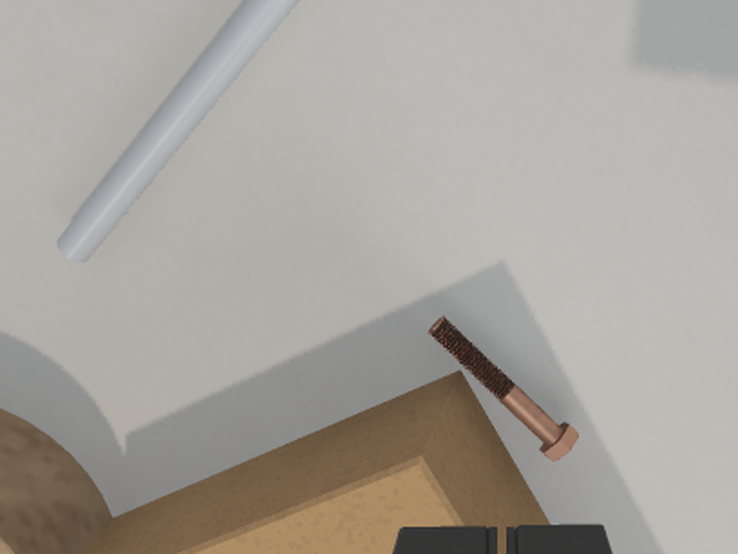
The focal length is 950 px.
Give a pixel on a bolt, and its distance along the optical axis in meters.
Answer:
[507,391], 0.151 meters

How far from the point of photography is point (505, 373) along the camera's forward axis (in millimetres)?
155

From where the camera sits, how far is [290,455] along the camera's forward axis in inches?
6.46

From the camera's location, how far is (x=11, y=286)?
0.580ft

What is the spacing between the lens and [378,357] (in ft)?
0.528

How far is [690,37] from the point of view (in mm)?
129

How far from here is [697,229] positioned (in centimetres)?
13.7

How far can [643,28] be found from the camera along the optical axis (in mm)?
130
